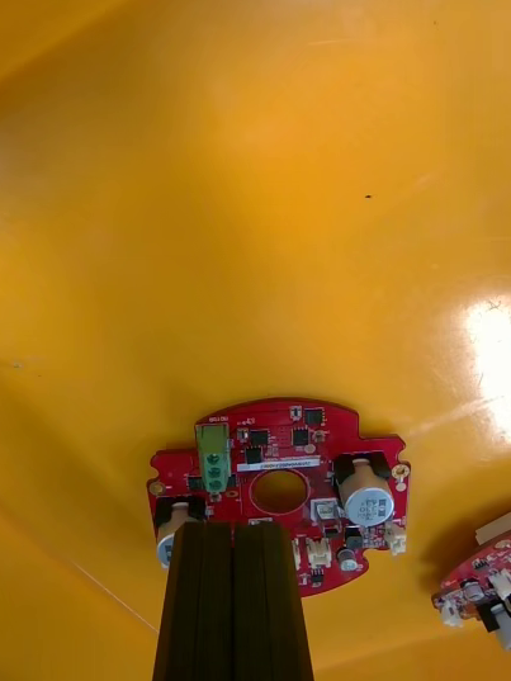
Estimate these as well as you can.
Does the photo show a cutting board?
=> No.
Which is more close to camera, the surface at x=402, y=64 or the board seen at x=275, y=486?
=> surface at x=402, y=64
